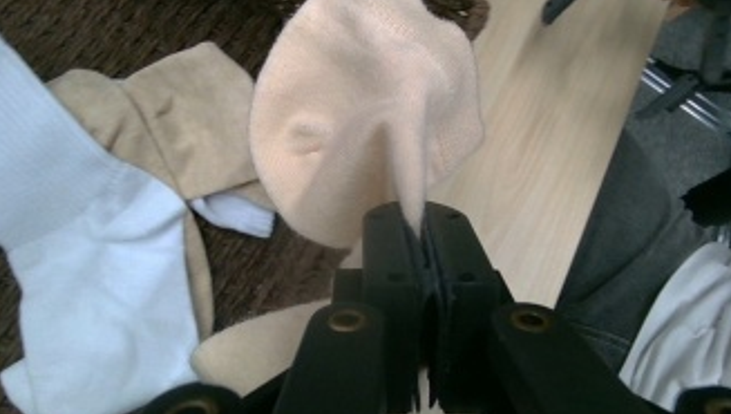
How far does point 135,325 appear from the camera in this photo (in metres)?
0.244

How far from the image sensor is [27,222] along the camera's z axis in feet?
0.788

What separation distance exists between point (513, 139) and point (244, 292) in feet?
0.726

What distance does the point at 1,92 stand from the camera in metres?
0.231

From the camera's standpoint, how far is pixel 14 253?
24.1cm

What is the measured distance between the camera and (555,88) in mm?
385

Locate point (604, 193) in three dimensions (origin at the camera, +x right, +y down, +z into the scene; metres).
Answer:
(0.223, -0.012, 0.451)

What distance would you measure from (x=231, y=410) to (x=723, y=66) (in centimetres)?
35.6

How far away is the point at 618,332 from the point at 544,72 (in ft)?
0.775

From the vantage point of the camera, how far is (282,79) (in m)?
0.124

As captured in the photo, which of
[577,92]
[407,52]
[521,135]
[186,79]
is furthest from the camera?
[577,92]

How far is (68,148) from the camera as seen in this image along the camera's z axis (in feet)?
0.785

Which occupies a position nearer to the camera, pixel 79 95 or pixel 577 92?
pixel 79 95

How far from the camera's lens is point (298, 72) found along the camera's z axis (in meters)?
0.122

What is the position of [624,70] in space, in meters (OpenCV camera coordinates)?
(0.220, -0.116, 0.410)

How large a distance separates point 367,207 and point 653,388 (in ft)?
1.213

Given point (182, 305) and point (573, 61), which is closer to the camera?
point (182, 305)

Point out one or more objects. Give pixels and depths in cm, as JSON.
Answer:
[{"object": "tan sock", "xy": [175, 130], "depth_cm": 27.1}, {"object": "white ribbed sock", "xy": [74, 251], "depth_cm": 24.6}, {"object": "pale peach knitted sock", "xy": [365, 113], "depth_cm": 11.7}]
